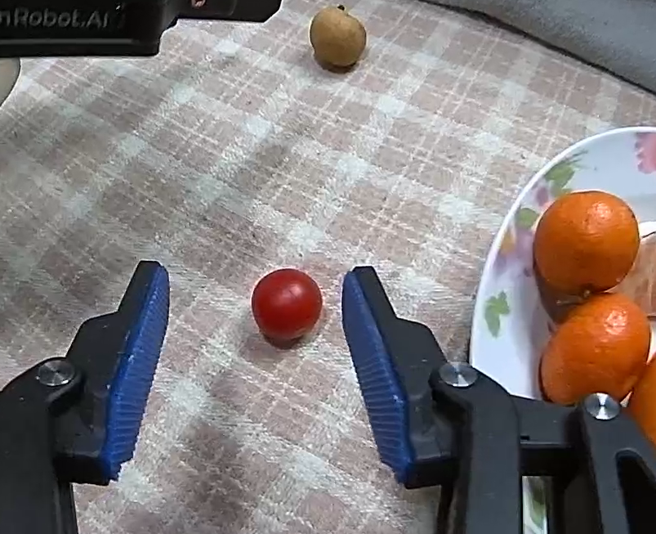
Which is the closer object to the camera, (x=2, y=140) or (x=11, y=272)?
(x=11, y=272)

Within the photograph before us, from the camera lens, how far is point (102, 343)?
91 mm

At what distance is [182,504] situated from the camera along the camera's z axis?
0.16 metres

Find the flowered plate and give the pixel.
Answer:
(647,158)

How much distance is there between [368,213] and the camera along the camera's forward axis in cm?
20.8

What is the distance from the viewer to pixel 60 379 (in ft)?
0.25

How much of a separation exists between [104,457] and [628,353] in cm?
14.2

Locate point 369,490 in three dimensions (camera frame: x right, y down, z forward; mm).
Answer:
(16, 78, 162)

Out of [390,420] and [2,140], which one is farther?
[2,140]

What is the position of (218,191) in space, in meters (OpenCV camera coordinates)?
(-0.048, -0.032, 0.214)

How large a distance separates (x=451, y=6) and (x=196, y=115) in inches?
6.24

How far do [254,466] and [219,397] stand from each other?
0.095 ft

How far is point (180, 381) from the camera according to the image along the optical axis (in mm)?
179

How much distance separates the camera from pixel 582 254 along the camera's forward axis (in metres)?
0.14

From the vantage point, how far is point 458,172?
0.21 meters

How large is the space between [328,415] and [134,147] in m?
0.15

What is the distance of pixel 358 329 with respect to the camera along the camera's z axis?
11.2 cm

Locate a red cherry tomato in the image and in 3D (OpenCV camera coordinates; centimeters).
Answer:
[285,305], at (-1.4, 1.3, 17.3)

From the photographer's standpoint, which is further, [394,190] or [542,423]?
[394,190]
